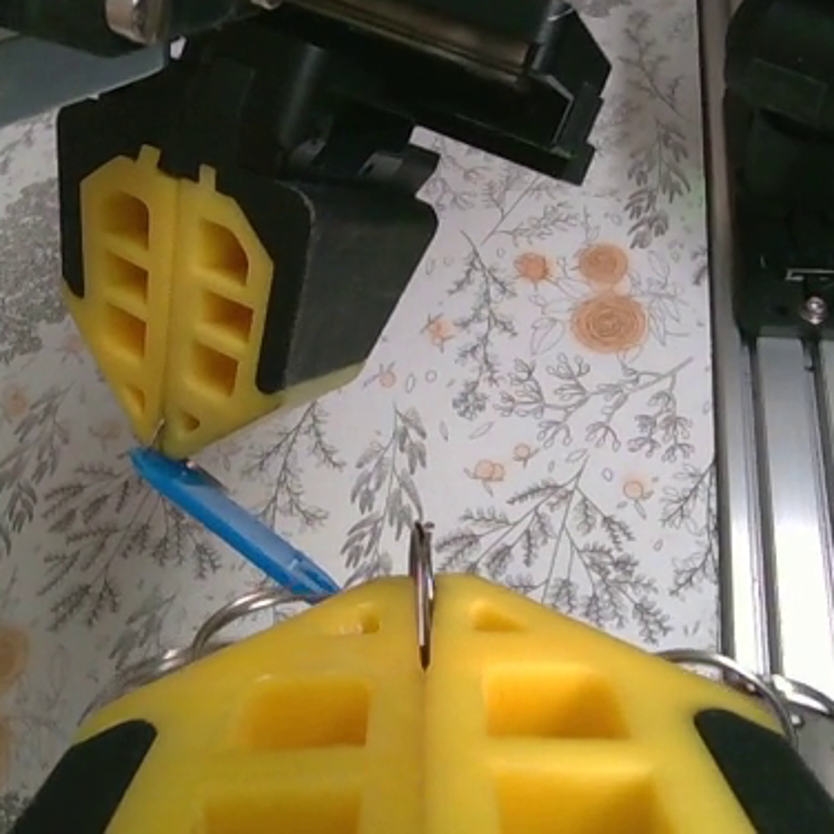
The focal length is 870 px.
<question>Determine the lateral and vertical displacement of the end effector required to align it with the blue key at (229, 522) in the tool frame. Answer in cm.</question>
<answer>In the gripper's frame, pointing the fingers straight at the blue key at (229, 522) calls for a shift of 3.5 cm to the left and 3.5 cm down.</answer>
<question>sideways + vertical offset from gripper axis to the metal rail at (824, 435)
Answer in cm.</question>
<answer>Move the gripper 19.4 cm to the right and 16.2 cm down.</answer>
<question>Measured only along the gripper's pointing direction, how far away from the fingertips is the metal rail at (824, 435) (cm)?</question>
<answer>27.0 cm more.</answer>
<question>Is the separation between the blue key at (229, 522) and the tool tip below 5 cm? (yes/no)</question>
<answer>no</answer>
